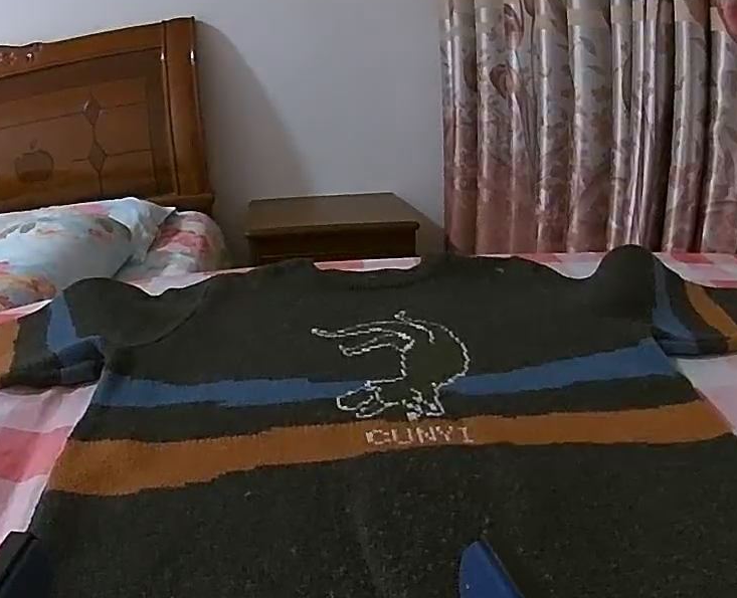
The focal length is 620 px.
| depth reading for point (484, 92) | 149.9 centimeters |
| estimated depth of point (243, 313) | 52.3 centimeters |
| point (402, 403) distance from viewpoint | 39.2 centimeters |
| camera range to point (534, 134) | 131.5 centimeters |
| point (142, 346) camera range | 45.5 centimeters |
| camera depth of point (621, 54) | 83.9 centimeters |
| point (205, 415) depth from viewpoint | 37.7 centimeters |
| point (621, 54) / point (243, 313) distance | 70.8 centimeters |
